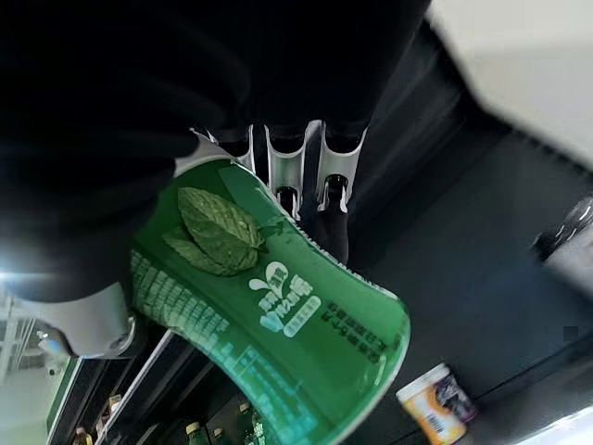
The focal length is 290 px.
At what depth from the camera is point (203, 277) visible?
80 mm

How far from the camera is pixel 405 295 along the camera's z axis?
24.88 inches

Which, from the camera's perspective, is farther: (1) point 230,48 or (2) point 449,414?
(2) point 449,414

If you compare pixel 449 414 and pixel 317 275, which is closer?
pixel 317 275

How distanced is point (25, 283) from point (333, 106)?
0.275 feet

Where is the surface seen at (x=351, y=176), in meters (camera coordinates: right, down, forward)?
(0.032, -0.028, 0.135)

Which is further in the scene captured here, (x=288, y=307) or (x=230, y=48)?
(x=288, y=307)

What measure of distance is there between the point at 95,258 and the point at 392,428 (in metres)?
0.741

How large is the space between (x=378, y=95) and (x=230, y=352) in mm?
80

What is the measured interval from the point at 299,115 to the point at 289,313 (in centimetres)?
5.5

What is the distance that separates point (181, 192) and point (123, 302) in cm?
3.4

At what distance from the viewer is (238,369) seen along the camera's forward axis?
3.19 inches

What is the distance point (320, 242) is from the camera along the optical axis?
126mm

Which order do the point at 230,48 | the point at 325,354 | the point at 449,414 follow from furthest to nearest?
the point at 449,414 → the point at 325,354 → the point at 230,48

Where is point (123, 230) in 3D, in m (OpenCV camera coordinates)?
(-0.034, -0.001, 0.062)

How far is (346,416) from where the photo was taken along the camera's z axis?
2.84 inches

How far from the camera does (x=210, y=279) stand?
8.0 centimetres

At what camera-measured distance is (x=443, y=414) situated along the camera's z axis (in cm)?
43.6

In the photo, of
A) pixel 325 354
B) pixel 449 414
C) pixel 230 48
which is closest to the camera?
pixel 230 48

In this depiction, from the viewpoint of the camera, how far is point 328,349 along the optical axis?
0.075 meters

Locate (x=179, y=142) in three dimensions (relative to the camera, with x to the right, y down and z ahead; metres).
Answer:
(-0.022, -0.020, 0.061)

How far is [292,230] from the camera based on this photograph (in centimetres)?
8.6

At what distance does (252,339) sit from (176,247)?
3.3 cm
